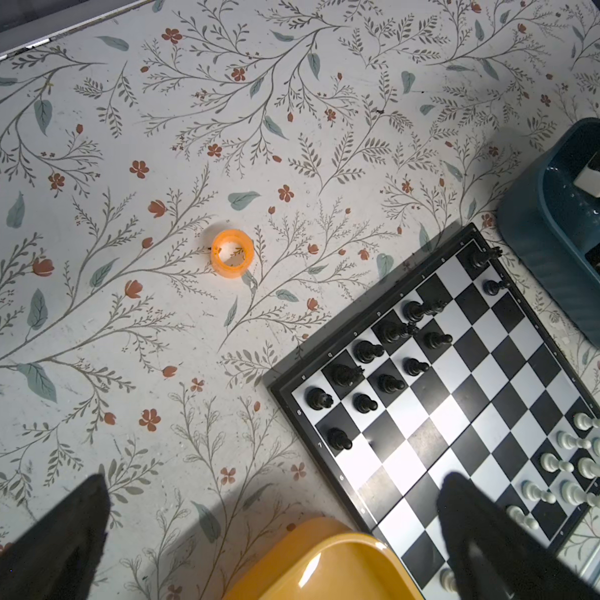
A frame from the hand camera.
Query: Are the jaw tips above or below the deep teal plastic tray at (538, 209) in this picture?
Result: below
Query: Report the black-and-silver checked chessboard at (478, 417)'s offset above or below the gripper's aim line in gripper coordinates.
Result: down: 0.155 meters
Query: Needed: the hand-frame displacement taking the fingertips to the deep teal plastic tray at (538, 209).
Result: right: 0.267 meters, then up: 0.013 meters, then forward: 0.272 meters
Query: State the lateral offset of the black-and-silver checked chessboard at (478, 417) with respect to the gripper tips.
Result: right: 0.202 meters
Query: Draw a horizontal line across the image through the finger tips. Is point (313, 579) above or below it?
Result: below
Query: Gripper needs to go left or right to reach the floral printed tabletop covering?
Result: left
